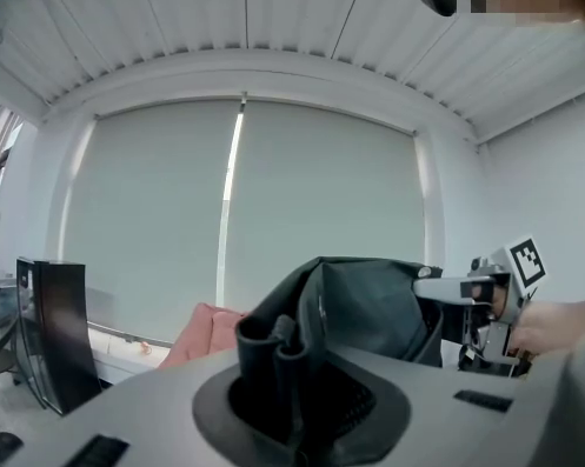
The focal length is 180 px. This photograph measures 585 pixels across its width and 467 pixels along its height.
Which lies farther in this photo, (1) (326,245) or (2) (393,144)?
(2) (393,144)

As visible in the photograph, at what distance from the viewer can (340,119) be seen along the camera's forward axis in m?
1.50

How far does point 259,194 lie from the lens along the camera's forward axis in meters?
1.29

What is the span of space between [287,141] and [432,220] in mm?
1447

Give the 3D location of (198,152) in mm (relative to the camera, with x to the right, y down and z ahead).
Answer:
(-741, -659, 1276)

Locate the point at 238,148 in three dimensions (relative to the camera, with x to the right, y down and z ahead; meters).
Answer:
(-0.422, -0.675, 1.323)

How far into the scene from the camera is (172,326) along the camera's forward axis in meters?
1.06

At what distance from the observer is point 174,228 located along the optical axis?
1.17 m

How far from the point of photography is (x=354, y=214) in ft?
4.50

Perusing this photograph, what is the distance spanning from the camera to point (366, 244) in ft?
4.43

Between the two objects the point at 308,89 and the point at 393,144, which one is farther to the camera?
the point at 393,144

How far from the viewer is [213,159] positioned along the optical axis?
4.213 feet

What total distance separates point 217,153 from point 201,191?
12.91 inches

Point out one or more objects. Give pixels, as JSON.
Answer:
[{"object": "black upright box", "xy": [50, 328]}, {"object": "folded black strap", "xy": [285, 326]}]

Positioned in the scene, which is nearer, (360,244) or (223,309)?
(223,309)

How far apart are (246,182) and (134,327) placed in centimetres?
144.8

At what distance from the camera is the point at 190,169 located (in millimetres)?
1247

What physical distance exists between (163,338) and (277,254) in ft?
3.61
